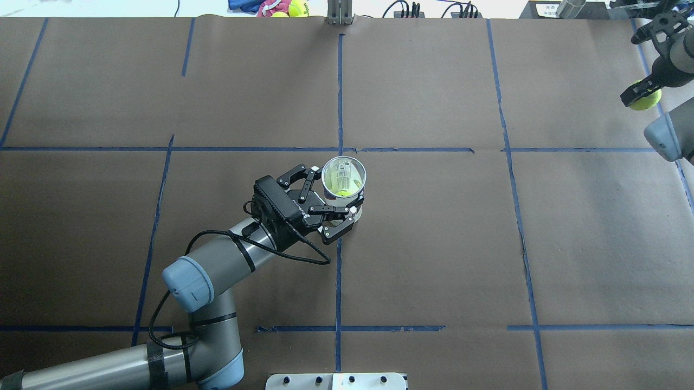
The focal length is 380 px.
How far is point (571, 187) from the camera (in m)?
0.865
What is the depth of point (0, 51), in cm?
98.1
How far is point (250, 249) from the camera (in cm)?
55.4
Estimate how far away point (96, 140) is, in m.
0.896
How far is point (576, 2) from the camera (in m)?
1.071
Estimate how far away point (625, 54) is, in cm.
99.7
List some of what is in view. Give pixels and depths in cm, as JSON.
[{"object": "aluminium frame post", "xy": [339, 12], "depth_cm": 99.2}, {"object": "tennis balls beside cloth", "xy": [296, 8], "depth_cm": 111.3}, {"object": "small metal cylinder", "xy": [569, 8], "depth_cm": 106.4}, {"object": "blue cloth", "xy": [248, 7], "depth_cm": 117.7}, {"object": "pink cloth", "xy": [269, 7], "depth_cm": 115.7}]
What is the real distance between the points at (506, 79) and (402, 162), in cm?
36.5
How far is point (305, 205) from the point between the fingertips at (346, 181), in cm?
9.4
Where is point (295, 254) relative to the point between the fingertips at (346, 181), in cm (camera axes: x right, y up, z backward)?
-11.2, -15.2, -13.8
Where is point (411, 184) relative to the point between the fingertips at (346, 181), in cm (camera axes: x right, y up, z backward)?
14.7, -0.1, -18.6
